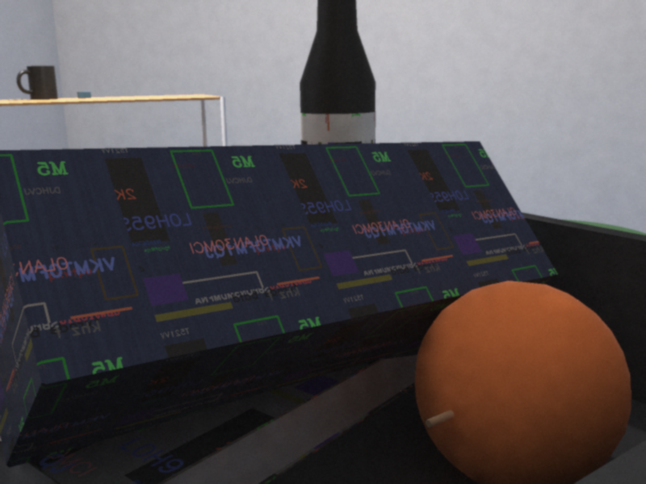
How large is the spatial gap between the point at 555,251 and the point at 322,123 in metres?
0.241

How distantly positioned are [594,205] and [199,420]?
3.270 metres

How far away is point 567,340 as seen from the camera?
0.205 m

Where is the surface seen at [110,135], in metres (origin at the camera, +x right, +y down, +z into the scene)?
(-1.332, -0.670, 4.210)

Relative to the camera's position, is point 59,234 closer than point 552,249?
Yes

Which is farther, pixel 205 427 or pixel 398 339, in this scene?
pixel 398 339

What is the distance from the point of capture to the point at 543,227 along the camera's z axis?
0.322m

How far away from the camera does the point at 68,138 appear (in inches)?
171.02

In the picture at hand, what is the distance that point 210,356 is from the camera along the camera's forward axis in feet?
0.624

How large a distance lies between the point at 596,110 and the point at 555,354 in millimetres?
3211

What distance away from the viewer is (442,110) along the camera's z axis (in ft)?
11.099

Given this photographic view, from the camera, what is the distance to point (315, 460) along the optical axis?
255 millimetres

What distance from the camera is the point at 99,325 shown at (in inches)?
6.81

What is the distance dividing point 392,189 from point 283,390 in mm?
88

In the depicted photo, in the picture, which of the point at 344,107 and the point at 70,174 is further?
the point at 344,107

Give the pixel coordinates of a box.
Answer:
[229,273]

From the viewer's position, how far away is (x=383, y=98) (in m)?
3.484

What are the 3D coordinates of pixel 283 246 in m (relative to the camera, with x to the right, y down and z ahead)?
(-0.013, 0.001, 0.216)
